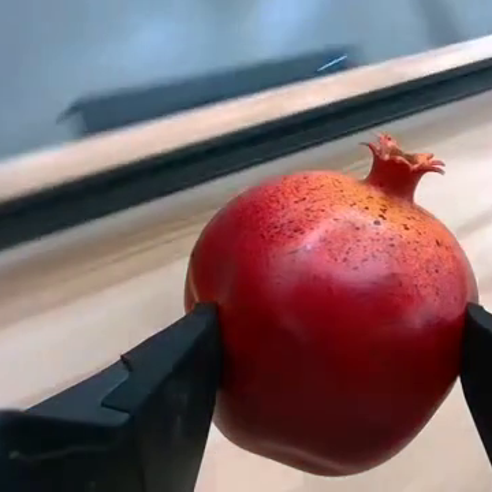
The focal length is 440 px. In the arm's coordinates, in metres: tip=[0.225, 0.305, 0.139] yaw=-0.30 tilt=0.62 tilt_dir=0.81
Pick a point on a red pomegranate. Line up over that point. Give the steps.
Red pomegranate: pixel (331, 321)
Spot straight below the gripper: (347, 326)
Gap right in the picture ≈ -0.009 m
Gap up in the picture ≈ 0.000 m
Picture right, in the arm's axes = (cos(yaw), sin(yaw)) = (cos(-0.30), sin(-0.30)) = (0.955, -0.296)
Picture up, in the arm's axes = (-sin(yaw), cos(yaw)) = (0.296, 0.955)
Move = gap right × picture right + gap up × picture up = -0.009 × (0.955, -0.296) + 0.000 × (0.296, 0.955) = (-0.009, 0.003) m
Goal = tip + move = (0.225, 0.305) + (-0.009, 0.003) = (0.216, 0.308) m
Length of the move = √((-0.009)² + 0.003²) = 0.009 m
Lined up already (within 0.02 m)? 0.009 < 0.02, so yes
